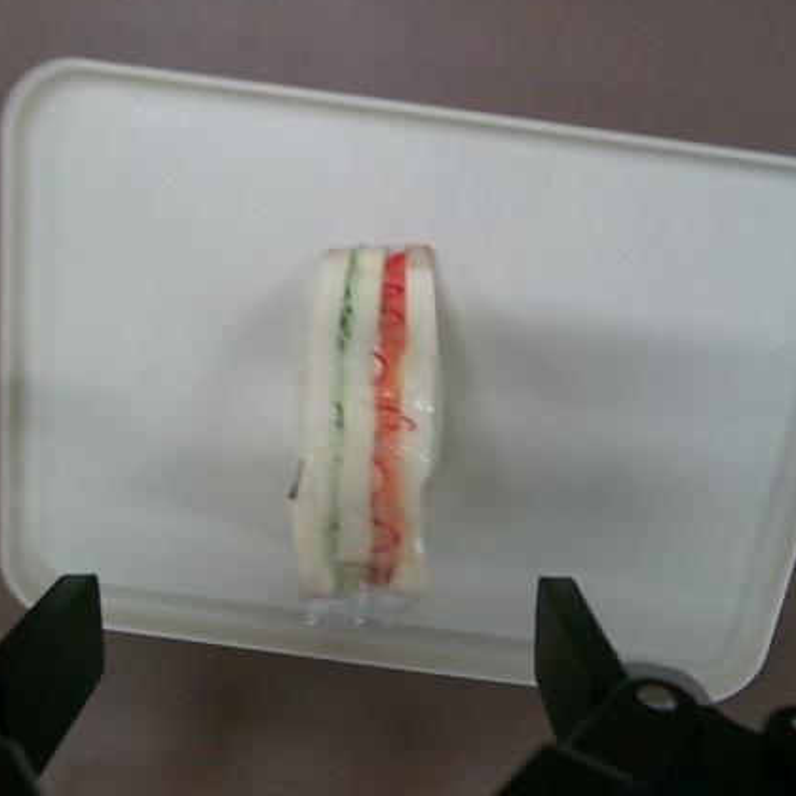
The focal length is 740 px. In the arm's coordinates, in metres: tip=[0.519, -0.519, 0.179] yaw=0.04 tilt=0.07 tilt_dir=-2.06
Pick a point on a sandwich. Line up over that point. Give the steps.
Sandwich: at (375, 426)
Spot straight below the gripper: (356, 413)
Error right in the picture ≈ 0.007 m
Error up in the picture ≈ -0.005 m
Picture right, in the arm's axes = (cos(yaw), sin(yaw)) = (cos(0.04), sin(0.04)) = (0.999, 0.040)
Picture up, in the arm's axes = (-sin(yaw), cos(yaw)) = (-0.040, 0.999)
Move = error right × picture right + error up × picture up = 0.007 × (0.999, 0.040) + (-0.005) × (-0.040, 0.999) = (0.007, -0.005) m
Target = tip + move = (0.519, -0.519) + (0.007, -0.005) = (0.526, -0.524) m
Distance to move = √(0.007² + (-0.005)²) = 0.009 m
Lined up already (within 0.02 m)? 0.009 < 0.02, so yes
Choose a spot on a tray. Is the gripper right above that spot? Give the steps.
Tray: at (658, 341)
Spot straight below the gripper: (356, 413)
Error right in the picture ≈ 0.132 m
Error up in the picture ≈ 0.016 m
Picture right, in the arm's axes = (cos(yaw), sin(yaw)) = (cos(0.04), sin(0.04)) = (0.999, 0.040)
Picture up, in the arm's axes = (-sin(yaw), cos(yaw)) = (-0.040, 0.999)
Move = error right × picture right + error up × picture up = 0.132 × (0.999, 0.040) + 0.016 × (-0.040, 0.999) = (0.131, 0.021) m
Target = tip + move = (0.519, -0.519) + (0.131, 0.021) = (0.650, -0.498) m
Distance to move = √(0.131² + 0.021²) = 0.133 m
Lined up (within 0.02 m)? 0.133 ≥ 0.02, so no
